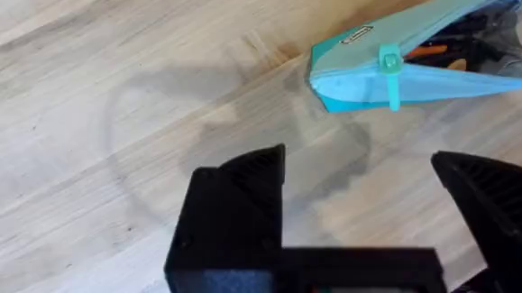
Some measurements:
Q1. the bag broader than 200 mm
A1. No.

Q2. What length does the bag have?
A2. 230 mm.

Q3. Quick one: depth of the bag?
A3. 285 mm.

